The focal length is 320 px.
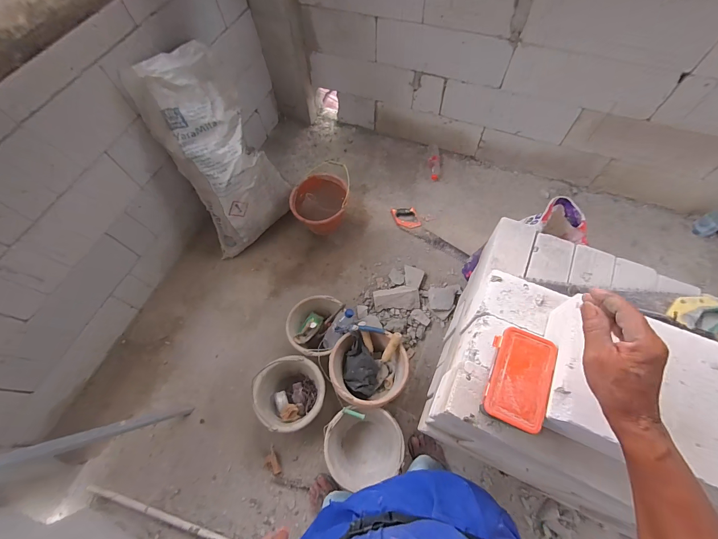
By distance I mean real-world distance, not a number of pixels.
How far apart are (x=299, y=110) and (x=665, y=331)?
1884 millimetres

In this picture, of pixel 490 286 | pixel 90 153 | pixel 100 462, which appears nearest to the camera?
pixel 490 286

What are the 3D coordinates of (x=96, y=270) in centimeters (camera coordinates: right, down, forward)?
(-102.3, 0.3, 124.0)

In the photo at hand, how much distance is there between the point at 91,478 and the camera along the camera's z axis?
4.110 ft

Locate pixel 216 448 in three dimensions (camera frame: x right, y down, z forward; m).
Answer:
(-0.563, 0.702, 1.253)

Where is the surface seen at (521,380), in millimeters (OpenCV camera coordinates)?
(245, 168, 482)

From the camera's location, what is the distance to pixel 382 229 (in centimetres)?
162.8

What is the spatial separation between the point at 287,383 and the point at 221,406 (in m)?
0.297

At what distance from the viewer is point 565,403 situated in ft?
1.465

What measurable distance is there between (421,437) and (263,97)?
183.6 centimetres

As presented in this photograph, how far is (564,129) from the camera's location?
1.475 meters

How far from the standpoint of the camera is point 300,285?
1.545 metres

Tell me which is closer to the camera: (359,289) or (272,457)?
(272,457)

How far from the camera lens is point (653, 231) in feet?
5.201

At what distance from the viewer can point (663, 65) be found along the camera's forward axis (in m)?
1.143

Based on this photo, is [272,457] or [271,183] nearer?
[272,457]

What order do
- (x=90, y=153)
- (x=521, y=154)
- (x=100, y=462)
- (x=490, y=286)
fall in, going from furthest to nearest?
(x=521, y=154) → (x=100, y=462) → (x=90, y=153) → (x=490, y=286)

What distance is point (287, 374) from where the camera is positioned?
1248mm

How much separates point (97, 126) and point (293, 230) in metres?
0.825

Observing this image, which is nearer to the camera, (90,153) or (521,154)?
(90,153)

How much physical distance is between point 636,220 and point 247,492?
2135 mm

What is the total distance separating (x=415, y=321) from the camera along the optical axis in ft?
4.598

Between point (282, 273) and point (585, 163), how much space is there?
158.0cm
